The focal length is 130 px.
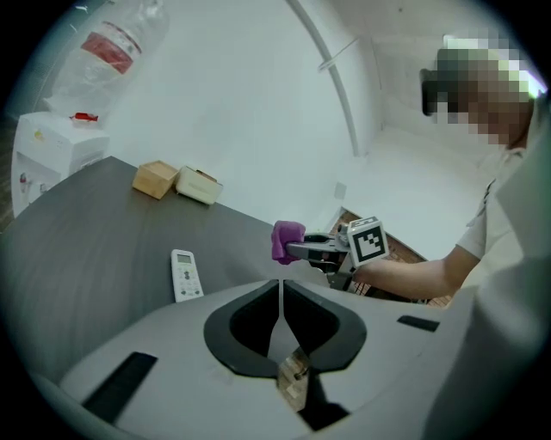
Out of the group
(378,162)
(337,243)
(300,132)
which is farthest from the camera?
(378,162)

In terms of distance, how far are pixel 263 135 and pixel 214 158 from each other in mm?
323

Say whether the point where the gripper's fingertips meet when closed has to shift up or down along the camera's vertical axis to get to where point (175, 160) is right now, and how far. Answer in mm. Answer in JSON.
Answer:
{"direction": "up", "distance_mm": 329}

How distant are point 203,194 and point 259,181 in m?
0.411

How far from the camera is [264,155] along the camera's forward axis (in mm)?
789

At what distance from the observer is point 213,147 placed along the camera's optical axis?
1.907ft

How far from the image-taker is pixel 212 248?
0.359m

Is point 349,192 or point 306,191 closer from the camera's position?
point 306,191

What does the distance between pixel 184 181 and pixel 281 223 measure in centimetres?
48.5

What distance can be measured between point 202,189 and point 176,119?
0.351m

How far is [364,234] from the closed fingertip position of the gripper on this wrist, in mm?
160

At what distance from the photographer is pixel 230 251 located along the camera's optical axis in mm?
411

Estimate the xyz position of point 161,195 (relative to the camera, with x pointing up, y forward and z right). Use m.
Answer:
(0.078, 0.363, -0.409)

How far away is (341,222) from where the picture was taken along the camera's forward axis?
179.4 cm

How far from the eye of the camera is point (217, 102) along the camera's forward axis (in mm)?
464

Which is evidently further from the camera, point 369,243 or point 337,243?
point 337,243

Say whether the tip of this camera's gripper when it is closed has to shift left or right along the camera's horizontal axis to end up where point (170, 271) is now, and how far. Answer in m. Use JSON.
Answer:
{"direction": "left", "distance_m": 0.220}

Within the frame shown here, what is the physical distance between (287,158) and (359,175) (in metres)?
1.298

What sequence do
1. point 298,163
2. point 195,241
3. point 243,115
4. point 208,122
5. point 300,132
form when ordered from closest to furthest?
point 195,241, point 208,122, point 243,115, point 300,132, point 298,163

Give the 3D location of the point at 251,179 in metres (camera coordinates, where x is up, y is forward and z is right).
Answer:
(0.254, 0.825, -0.172)

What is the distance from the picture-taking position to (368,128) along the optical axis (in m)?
1.308

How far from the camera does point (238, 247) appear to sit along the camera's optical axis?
47.2cm

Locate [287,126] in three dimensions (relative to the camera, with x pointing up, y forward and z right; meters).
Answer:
(0.605, 0.759, 0.061)

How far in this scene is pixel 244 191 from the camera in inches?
32.91

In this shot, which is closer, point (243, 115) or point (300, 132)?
point (243, 115)

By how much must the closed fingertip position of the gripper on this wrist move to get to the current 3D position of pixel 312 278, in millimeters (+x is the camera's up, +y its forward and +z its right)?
(-259, 503, 165)

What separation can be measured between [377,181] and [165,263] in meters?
2.110
